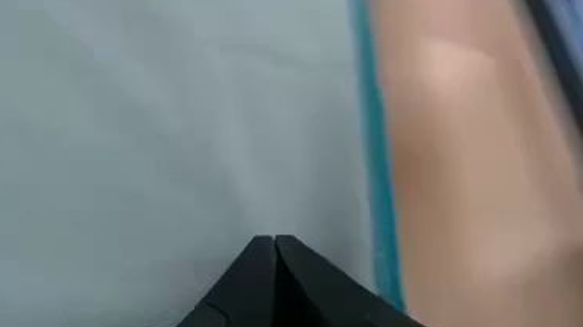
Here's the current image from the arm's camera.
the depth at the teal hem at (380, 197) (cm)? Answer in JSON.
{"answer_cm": 12.9}
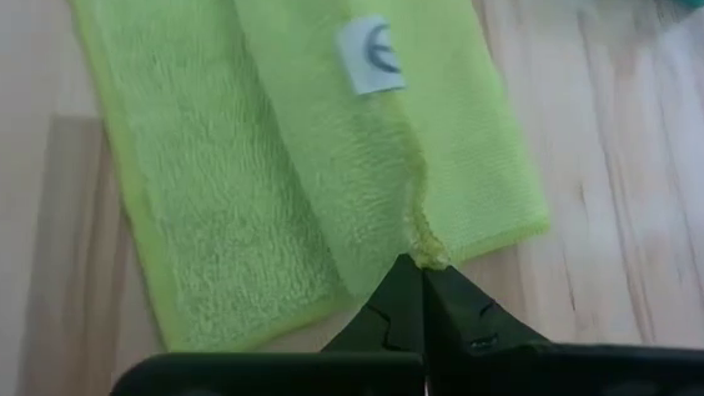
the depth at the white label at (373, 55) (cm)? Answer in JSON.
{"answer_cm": 12.5}
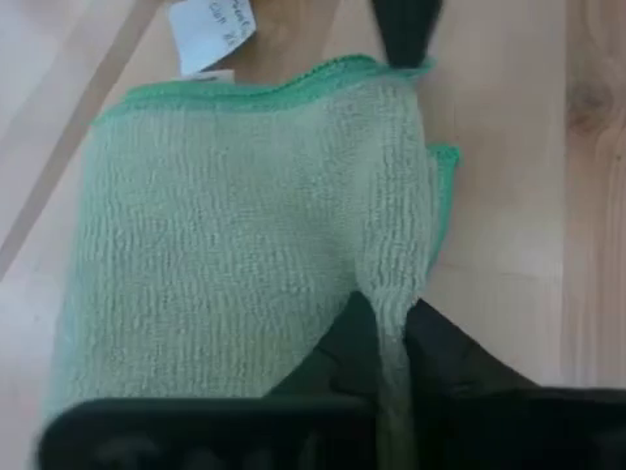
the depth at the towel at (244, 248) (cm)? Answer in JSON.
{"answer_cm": 12.1}
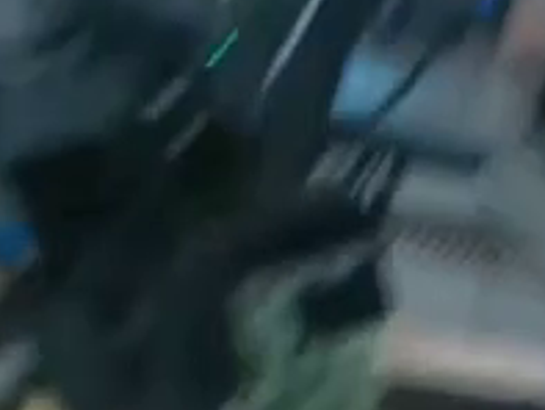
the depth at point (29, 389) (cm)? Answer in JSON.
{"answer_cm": 33.9}
